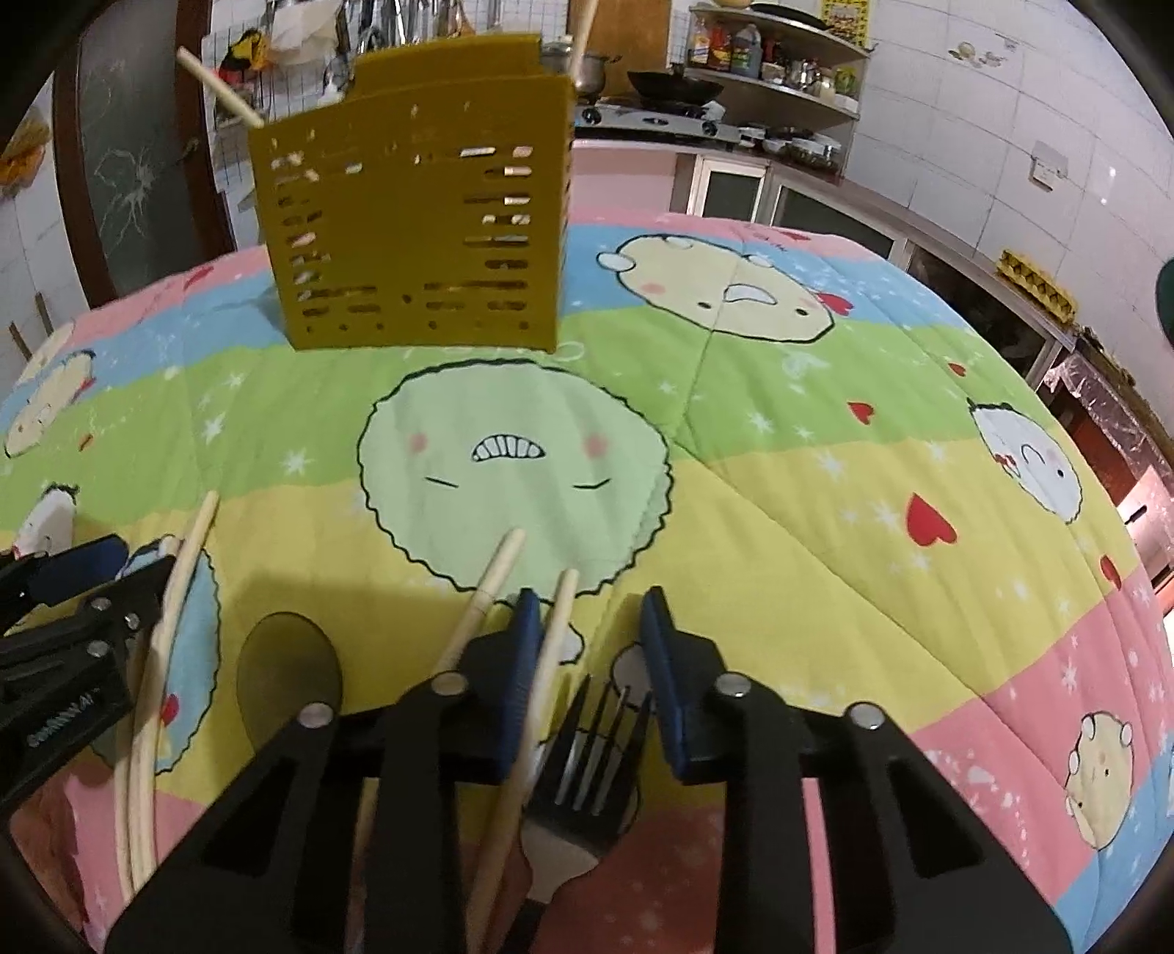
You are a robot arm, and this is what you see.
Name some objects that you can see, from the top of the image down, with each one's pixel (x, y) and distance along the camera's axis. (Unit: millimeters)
gas stove: [601, 119]; 898 mm
yellow egg tray: [425, 205]; 157 mm
metal spoon: [286, 663]; 98 mm
silver fork: [576, 811]; 87 mm

